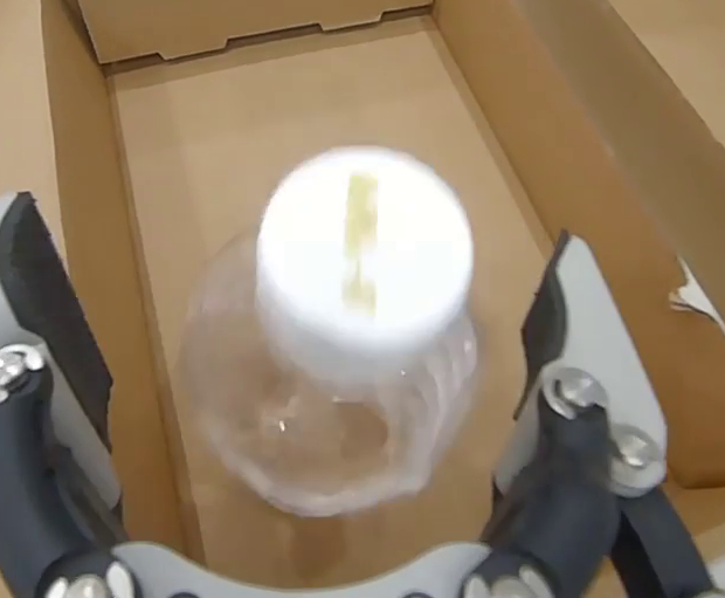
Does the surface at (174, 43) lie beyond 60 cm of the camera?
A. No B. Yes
A
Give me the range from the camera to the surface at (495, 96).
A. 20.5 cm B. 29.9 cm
B
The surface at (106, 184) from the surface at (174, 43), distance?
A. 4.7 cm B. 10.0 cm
B
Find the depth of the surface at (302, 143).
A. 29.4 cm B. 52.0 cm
A
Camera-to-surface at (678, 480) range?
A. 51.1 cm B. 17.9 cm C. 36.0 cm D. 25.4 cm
D
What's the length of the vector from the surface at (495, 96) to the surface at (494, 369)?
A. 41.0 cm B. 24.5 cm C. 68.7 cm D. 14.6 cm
D
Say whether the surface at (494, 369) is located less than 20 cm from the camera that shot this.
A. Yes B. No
B
